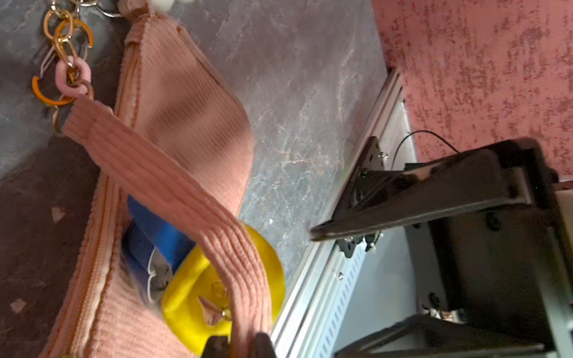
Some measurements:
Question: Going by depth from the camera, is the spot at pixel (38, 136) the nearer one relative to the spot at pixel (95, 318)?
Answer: no

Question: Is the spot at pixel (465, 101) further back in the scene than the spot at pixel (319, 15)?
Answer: yes

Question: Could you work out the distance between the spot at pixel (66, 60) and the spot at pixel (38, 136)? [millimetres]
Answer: 45

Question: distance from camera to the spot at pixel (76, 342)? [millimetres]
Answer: 136

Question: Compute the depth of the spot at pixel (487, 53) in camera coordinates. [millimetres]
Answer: 663

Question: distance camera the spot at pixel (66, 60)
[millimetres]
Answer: 180

